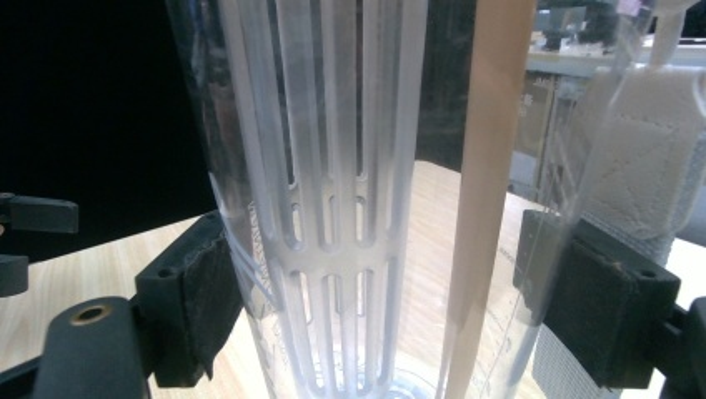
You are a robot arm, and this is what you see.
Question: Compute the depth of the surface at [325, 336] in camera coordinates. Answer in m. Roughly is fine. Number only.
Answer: 0.08

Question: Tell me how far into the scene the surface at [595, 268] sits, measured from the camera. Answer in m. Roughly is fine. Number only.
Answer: 0.07

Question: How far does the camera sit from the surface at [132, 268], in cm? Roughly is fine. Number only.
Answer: 34

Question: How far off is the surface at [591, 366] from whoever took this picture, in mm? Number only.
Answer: 71

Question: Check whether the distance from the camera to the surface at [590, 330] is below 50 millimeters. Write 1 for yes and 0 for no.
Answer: 0

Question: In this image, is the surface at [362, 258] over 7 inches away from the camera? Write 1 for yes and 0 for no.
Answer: 0

